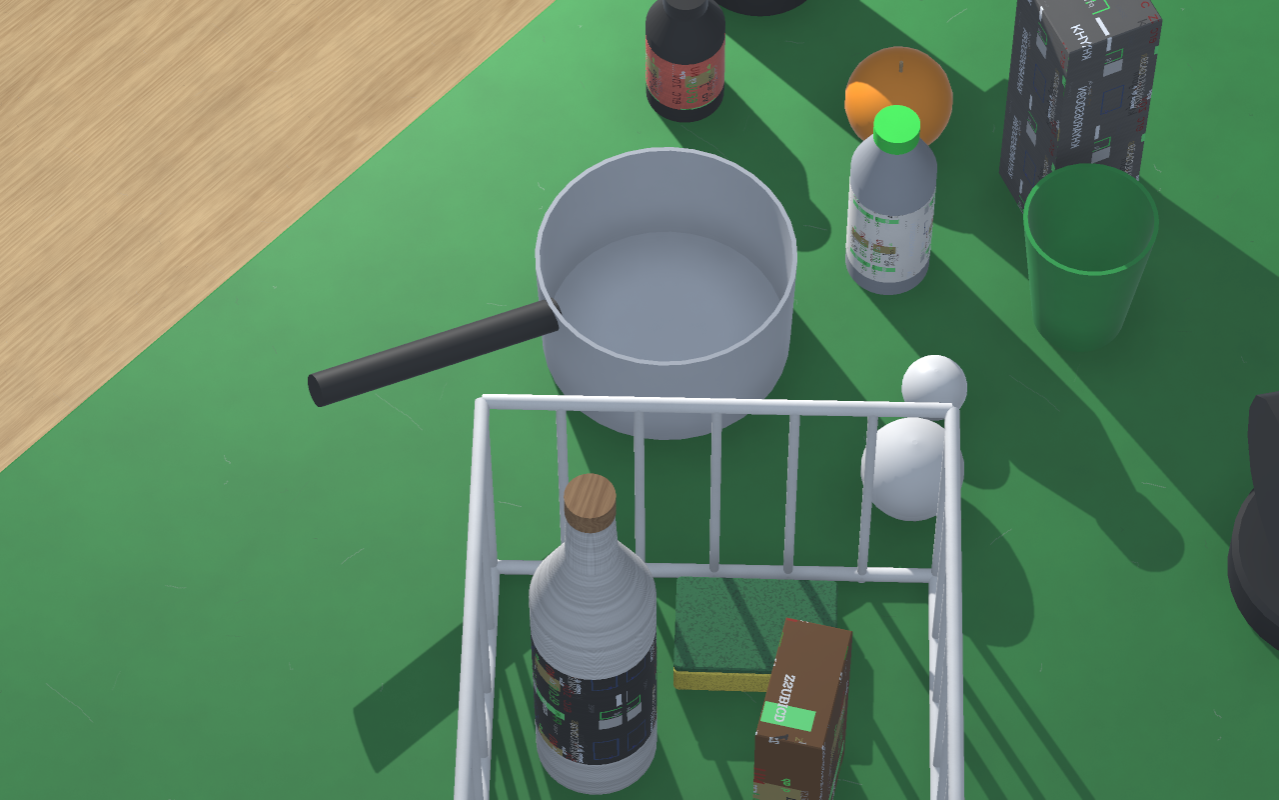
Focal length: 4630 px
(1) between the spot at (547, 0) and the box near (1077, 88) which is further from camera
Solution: The spot at (547, 0) is deeper.
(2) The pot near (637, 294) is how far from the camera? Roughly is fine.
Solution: That's 309 centimeters.
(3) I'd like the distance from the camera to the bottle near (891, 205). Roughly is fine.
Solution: 300 centimeters from the camera.
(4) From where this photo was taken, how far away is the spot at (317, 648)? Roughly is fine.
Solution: 295 centimeters from the camera.
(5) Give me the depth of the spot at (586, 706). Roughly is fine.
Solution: Estimated at 280 centimeters.
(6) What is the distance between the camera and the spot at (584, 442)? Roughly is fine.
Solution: That's 303 centimeters.
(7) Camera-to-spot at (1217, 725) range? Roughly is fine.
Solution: I'd say 292 centimeters.
